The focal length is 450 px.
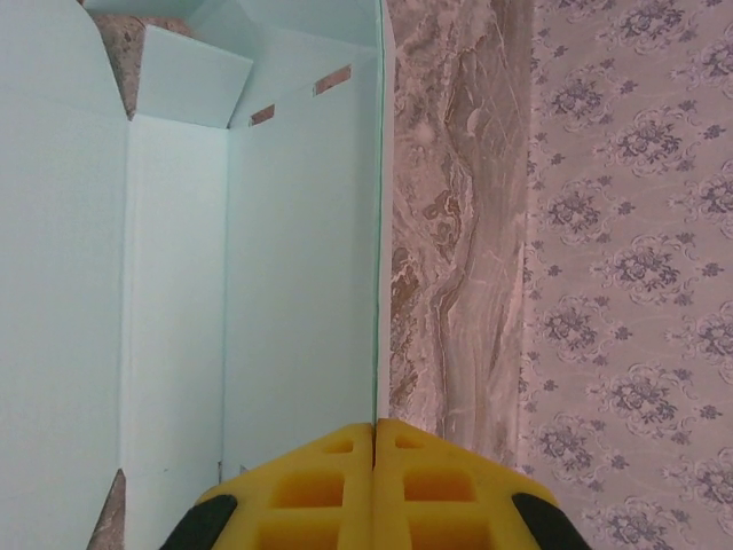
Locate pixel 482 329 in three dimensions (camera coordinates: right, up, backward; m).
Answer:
(0.098, -0.046, -0.381)

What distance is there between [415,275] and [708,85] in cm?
30.7

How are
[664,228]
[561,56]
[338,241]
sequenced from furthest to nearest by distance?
[561,56], [664,228], [338,241]

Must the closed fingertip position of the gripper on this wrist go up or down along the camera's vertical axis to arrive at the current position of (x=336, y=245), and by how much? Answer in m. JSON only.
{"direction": "up", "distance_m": 0.045}

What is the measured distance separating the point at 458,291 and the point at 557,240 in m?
0.164

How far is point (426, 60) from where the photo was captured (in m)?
0.324

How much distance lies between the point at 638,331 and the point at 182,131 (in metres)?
0.399

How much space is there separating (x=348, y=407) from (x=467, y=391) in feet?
0.817

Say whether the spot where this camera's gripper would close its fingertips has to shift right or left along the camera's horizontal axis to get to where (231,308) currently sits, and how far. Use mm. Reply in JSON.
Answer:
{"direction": "left", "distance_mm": 59}

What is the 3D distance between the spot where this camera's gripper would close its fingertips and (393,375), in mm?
209

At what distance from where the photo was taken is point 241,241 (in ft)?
0.613

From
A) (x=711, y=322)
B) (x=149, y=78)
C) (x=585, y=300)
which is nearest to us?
(x=149, y=78)

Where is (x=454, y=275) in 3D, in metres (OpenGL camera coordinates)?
(0.067, 0.000, -0.350)

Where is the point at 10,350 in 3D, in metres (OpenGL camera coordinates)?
(-0.117, -0.024, -0.145)

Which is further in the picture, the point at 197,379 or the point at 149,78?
the point at 197,379

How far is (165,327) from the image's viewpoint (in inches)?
7.18

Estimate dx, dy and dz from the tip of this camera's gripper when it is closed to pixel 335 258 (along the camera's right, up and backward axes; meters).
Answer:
(-0.012, 0.041, -0.052)

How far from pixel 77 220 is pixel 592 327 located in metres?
0.420

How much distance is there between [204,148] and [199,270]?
0.053 m

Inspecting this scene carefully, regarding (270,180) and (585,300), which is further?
(585,300)

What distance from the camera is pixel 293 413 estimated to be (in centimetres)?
15.9

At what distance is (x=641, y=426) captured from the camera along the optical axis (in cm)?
38.9

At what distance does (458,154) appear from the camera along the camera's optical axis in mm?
355

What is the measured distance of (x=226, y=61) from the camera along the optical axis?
0.552ft

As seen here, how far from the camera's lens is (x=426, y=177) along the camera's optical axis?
32.5 cm

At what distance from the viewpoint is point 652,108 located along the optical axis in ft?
1.320

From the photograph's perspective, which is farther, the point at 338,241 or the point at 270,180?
the point at 270,180
